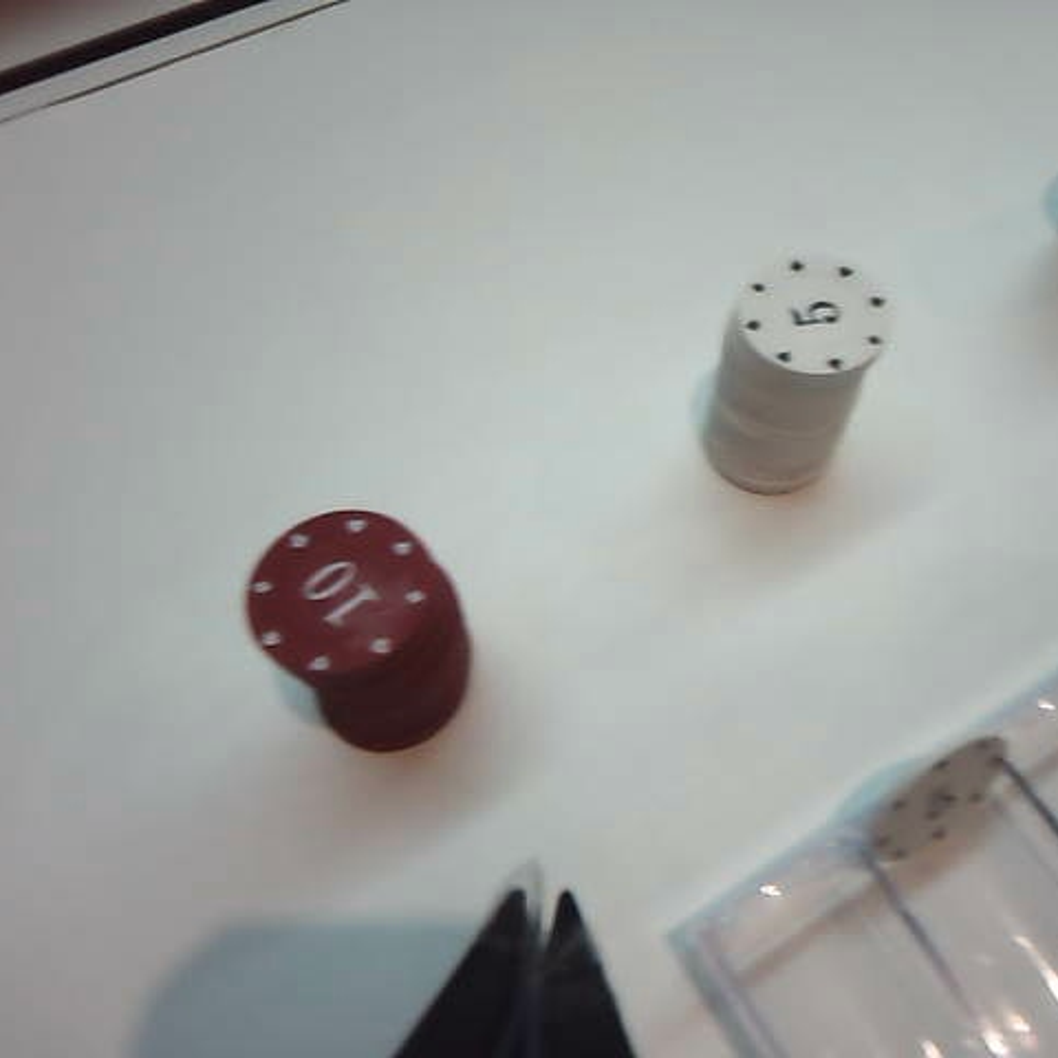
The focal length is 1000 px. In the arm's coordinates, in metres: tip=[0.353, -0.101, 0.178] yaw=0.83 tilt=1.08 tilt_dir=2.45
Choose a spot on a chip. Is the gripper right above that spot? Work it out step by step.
Chip: at (940, 801)
Where the gripper would land: below the image
Error right in the image ≈ 0.067 m
Error up in the image ≈ 0.052 m
Image right, in the arm's axes = (cos(yaw), sin(yaw)) = (cos(0.83), sin(0.83)) = (0.675, 0.738)
Image up, in the arm's axes = (-sin(yaw), cos(yaw)) = (-0.738, 0.675)
Move = error right * image right + error up * image up = 0.067 * (0.675, 0.738) + 0.052 * (-0.738, 0.675) = (0.007, 0.085) m
Goal = tip + move = (0.353, -0.101) + (0.007, 0.085) = (0.360, -0.016) m
Length of the move = sqrt(0.007^2 + 0.085^2) = 0.085 m
Lined up (within 0.02 m)? 0.085 >= 0.02, so no
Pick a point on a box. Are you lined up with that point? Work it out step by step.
Box: at (748, 951)
Where the gripper would land: below the image
Error right in the image ≈ 0.024 m
Error up in the image ≈ 0.024 m
Image right, in the arm's axes = (cos(yaw), sin(yaw)) = (cos(0.83), sin(0.83)) = (0.675, 0.738)
Image up, in the arm's axes = (-sin(yaw), cos(yaw)) = (-0.738, 0.675)
Move = error right * image right + error up * image up = 0.024 * (0.675, 0.738) + 0.024 * (-0.738, 0.675) = (-0.002, 0.034) m
Goal = tip + move = (0.353, -0.101) + (-0.002, 0.034) = (0.351, -0.067) m
Length of the move = sqrt((-0.002)^2 + 0.034^2) = 0.034 m
Lined up (within 0.02 m)? 0.034 >= 0.02, so no
